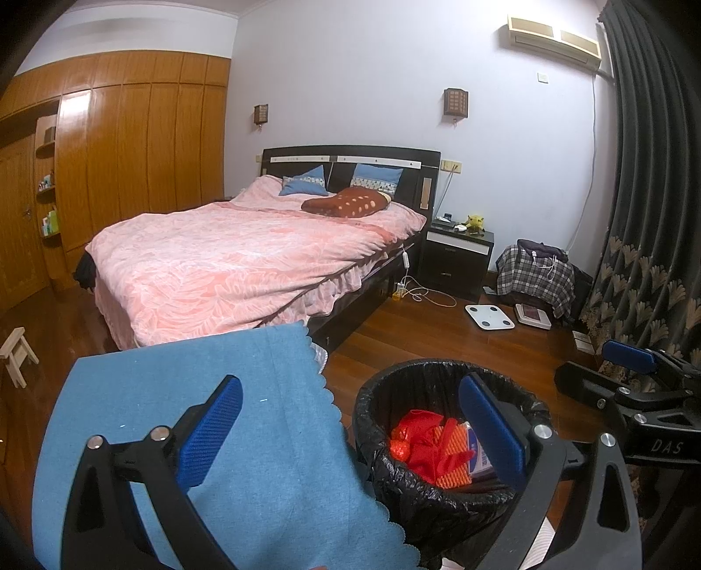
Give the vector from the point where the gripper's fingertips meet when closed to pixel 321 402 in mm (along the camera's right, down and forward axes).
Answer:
(-47, 136, 290)

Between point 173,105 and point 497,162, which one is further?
point 173,105

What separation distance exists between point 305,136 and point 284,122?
0.36 meters

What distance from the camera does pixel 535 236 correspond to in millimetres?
1706

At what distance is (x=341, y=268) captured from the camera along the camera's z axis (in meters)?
1.14

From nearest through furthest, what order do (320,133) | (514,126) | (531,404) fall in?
(531,404) → (514,126) → (320,133)

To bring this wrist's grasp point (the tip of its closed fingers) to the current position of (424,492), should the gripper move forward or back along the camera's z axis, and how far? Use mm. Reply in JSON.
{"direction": "forward", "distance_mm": 111}

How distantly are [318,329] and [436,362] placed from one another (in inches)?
23.60

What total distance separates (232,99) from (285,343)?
12.037ft

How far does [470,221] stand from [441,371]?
5.627 feet

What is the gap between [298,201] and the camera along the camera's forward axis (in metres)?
1.97

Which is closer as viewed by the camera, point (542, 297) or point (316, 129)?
point (542, 297)

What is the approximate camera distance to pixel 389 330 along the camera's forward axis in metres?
1.48

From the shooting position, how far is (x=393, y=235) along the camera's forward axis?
60.08 inches

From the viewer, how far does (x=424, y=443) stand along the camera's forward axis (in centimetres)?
42.9

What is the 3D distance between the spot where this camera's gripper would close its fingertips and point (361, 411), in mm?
275

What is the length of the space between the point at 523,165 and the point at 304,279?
187.6 centimetres

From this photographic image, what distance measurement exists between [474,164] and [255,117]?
2402 millimetres

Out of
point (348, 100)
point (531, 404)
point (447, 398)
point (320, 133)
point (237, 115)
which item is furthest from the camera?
point (237, 115)

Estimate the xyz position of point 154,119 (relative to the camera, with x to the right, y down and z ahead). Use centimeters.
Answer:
(-219.7, -201.9, 189.7)

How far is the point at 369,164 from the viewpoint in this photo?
2096 millimetres

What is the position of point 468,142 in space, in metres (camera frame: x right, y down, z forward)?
(0.927, -1.233, 1.709)

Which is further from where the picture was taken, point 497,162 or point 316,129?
point 316,129

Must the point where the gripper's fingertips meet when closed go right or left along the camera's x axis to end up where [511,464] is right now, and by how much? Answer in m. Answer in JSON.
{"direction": "right", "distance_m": 0.054}

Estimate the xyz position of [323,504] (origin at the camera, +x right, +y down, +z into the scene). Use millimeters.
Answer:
(-33, 253, 259)

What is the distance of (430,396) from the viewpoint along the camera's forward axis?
499 millimetres

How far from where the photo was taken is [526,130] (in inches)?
56.35
